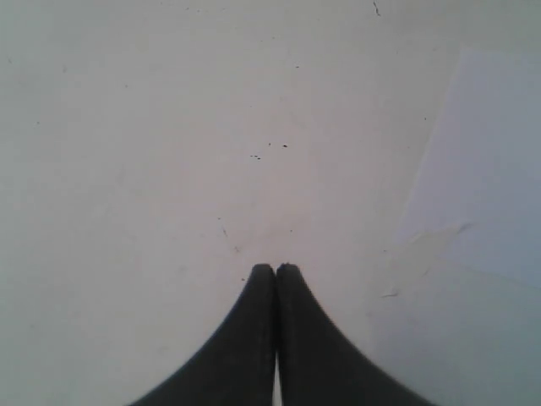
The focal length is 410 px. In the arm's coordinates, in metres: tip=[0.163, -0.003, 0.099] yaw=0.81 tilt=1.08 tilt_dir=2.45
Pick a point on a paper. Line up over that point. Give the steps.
Paper: at (487, 186)
Going straight down, the gripper lands at: (300, 401)
Gap right in the picture ~ 0.125 m
Gap up in the picture ~ 0.122 m
Picture right, in the arm's axes = (cos(yaw), sin(yaw)) = (cos(0.81), sin(0.81)) = (0.689, 0.724)
Picture up, in the arm's axes = (-sin(yaw), cos(yaw)) = (-0.724, 0.689)
Move = gap right * picture right + gap up * picture up = 0.125 * (0.689, 0.724) + 0.122 * (-0.724, 0.689) = (-0.002, 0.175) m
New position = tip + move = (0.163, -0.003) + (-0.002, 0.175) = (0.161, 0.172) m
Length of the move = sqrt((-0.002)**2 + 0.175**2) = 0.175 m
Already lined up (within 0.02 m)? 0.175 >= 0.02, so no
